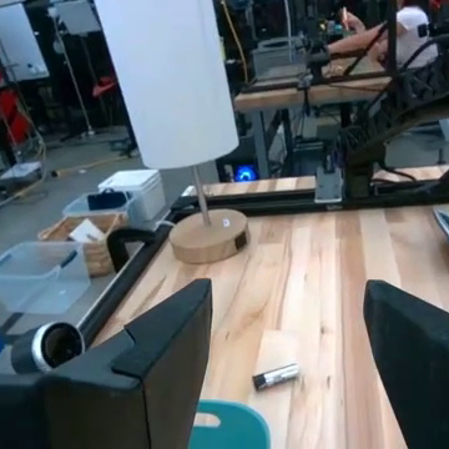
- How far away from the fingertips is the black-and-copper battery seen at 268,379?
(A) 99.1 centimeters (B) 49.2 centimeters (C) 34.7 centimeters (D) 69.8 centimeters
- (C)
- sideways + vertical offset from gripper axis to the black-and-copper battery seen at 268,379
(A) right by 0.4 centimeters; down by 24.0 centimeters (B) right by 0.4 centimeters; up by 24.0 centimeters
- (A)
